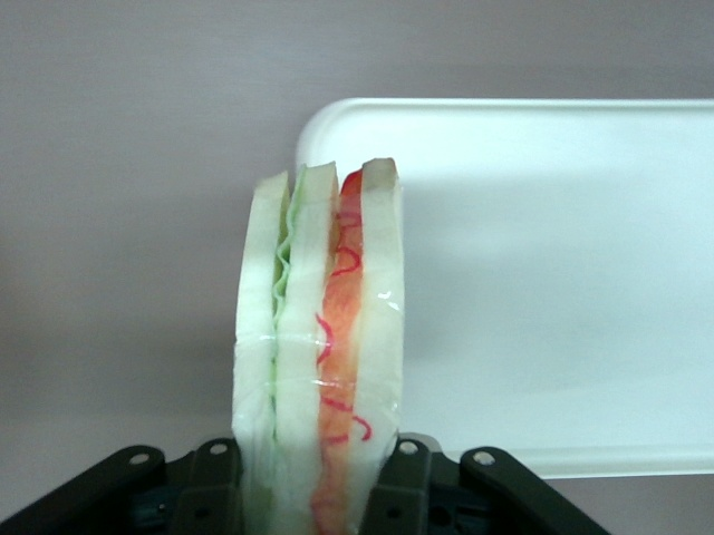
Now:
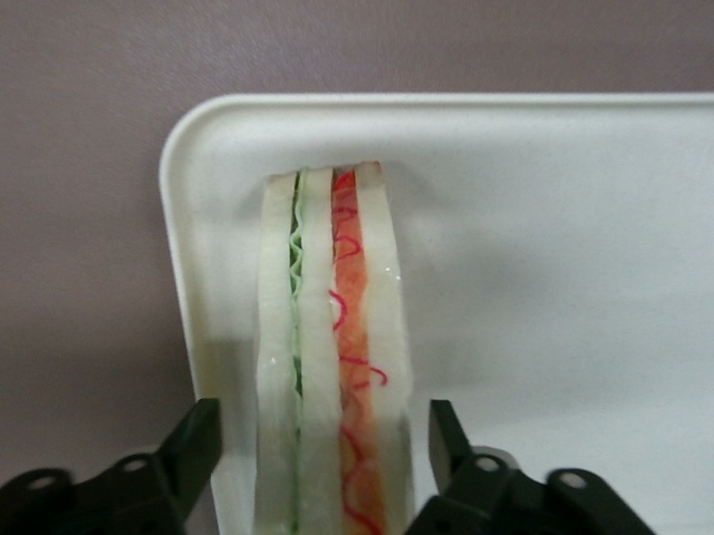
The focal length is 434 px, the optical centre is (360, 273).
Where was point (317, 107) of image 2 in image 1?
[409, 108]
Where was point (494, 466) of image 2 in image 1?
on the gripper
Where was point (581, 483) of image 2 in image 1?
on the gripper
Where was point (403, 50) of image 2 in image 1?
[468, 71]
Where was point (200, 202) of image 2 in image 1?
hidden
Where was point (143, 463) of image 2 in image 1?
on the gripper
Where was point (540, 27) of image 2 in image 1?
[562, 56]
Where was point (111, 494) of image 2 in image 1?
on the gripper
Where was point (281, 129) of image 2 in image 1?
[383, 123]
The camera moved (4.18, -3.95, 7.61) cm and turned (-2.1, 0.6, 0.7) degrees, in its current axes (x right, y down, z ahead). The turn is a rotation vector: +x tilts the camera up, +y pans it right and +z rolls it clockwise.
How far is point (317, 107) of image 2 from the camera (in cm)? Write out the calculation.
In image 1: (409, 108)
Lens distortion: small
Without the rotation = (409, 108) rotated by (2.1, -0.6, -0.7) degrees = (403, 89)
Shift in x = 403 − 317 = 86 px
Pixels from centre = 403 − 360 = 43 px
Depth = (focal length × move right − pixels from centre × move ahead) ÷ shift = (434 × 4.18 − 43 × 7.61) ÷ 86 = (1814.12 − 327.23) ÷ 86 = 1486.89 ÷ 86 = 17.3 cm
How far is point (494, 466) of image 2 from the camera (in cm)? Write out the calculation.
In image 1: it moves with the camera, so can't triangulate
Depth by eye ≈ 10.7 cm
